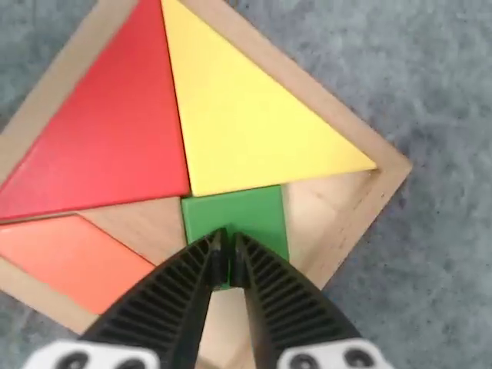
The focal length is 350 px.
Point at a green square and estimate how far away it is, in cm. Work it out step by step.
Location: (234, 211)
Endpoints: (186, 232), (284, 222)
Span in the image = √((284 - 186)² + (232 - 222)²) = 99 px
Real span ≈ 3.5 cm
Depth = focal length × real span / span in the image = 350 × 3.5 / 99 = 12.4 cm
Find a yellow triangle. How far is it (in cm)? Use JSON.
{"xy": [246, 115], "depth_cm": 12.2}
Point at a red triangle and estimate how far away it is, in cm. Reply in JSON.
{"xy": [108, 147], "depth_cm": 11.8}
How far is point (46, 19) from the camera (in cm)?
11.8
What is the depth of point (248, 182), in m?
0.124
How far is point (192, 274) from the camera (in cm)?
10.0
